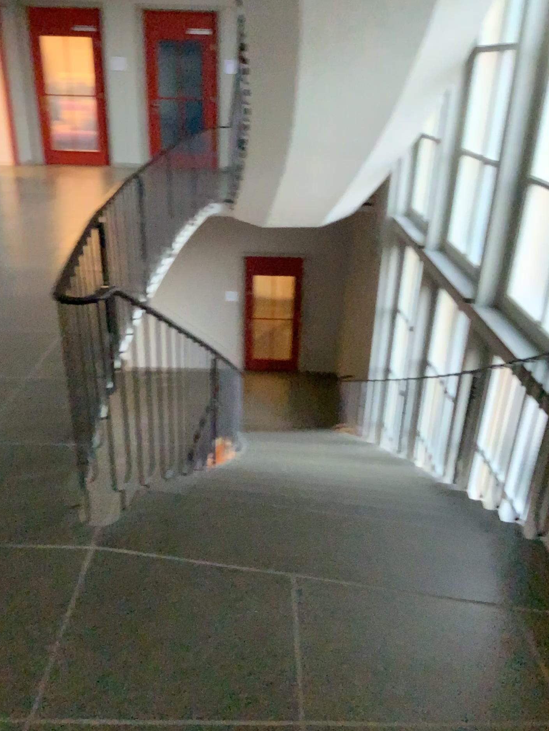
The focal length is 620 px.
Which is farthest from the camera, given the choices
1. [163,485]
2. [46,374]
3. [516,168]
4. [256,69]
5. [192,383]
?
[256,69]

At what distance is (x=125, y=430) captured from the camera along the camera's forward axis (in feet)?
9.27

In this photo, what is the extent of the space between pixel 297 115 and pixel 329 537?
12.0 feet

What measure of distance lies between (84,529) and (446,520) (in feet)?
4.82

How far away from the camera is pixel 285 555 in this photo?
7.38 ft

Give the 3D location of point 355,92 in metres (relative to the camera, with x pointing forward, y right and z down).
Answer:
(4.56, 0.60, -2.01)

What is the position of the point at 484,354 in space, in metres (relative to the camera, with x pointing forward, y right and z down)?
(4.74, 1.59, -0.08)

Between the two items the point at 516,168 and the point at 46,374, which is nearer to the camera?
the point at 46,374

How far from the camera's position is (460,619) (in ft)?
6.60

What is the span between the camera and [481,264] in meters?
4.64

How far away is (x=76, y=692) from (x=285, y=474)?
78.7 inches

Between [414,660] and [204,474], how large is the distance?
5.01ft

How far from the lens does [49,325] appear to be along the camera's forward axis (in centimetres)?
423

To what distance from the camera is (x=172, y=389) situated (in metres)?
3.02

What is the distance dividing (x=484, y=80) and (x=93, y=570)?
4191mm

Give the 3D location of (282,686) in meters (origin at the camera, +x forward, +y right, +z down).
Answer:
(1.77, 0.02, 0.91)

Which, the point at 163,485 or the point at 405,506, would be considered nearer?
the point at 163,485

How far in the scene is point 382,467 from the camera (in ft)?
14.2

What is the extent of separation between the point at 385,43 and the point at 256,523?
10.5 feet

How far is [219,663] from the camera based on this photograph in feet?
6.01

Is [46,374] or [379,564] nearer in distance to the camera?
[379,564]

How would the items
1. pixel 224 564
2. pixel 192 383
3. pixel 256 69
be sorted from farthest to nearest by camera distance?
1. pixel 256 69
2. pixel 192 383
3. pixel 224 564

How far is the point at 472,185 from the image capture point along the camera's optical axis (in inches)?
190
